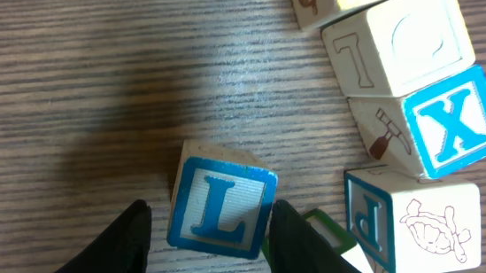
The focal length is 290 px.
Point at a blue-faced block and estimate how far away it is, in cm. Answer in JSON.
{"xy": [226, 188], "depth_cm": 8.7}
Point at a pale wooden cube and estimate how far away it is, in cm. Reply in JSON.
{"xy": [398, 46], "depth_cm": 8.8}
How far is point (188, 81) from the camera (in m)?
0.115
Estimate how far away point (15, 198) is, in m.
0.113
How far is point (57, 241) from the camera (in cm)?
11.6
